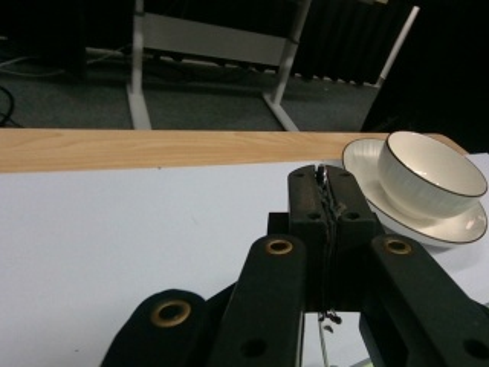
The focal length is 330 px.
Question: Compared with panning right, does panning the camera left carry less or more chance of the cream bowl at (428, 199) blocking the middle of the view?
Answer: Less.

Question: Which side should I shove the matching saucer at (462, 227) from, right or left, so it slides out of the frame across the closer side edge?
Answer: Left.

